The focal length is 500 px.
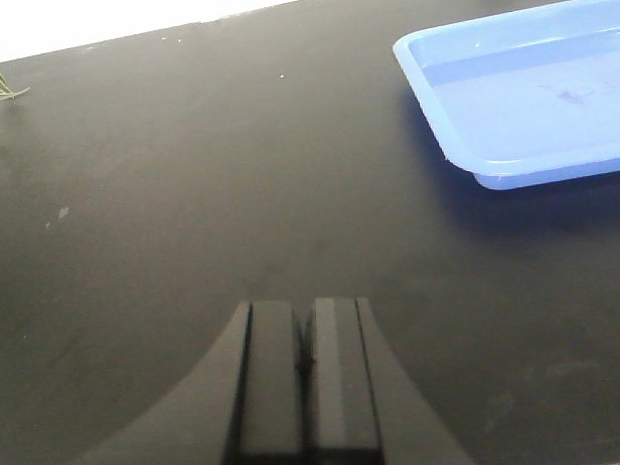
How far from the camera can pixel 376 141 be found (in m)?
0.404

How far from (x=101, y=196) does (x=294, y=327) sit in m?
0.369

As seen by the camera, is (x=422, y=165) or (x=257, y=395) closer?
(x=257, y=395)

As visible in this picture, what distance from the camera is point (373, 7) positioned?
2.194 feet

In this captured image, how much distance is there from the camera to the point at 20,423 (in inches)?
10.34

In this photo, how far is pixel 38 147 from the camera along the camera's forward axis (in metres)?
0.523

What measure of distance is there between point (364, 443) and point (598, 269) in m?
0.242

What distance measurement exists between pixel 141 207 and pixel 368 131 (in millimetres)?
198

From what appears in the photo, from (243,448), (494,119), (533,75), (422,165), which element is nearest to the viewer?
(243,448)

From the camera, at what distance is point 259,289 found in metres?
0.303

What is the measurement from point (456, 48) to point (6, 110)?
0.554 metres

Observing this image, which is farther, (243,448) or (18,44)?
(18,44)

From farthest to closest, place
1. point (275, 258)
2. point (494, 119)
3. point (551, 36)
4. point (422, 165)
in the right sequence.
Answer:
point (551, 36) > point (494, 119) > point (422, 165) > point (275, 258)

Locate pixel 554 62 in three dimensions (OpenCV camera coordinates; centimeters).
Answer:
(21.7, -15.1, 44.0)

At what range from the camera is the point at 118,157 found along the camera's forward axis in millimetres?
472

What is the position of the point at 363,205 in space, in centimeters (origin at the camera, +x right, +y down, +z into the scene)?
(3.8, -1.9, 34.4)

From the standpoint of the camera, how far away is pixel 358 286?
0.289 m

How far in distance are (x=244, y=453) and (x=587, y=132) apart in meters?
0.365

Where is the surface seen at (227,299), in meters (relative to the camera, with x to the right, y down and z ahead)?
(-0.050, 0.041, 0.302)

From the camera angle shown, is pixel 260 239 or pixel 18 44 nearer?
pixel 260 239

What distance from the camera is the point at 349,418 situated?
0.077 m

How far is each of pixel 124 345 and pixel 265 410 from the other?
234mm

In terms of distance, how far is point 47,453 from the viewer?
247 mm
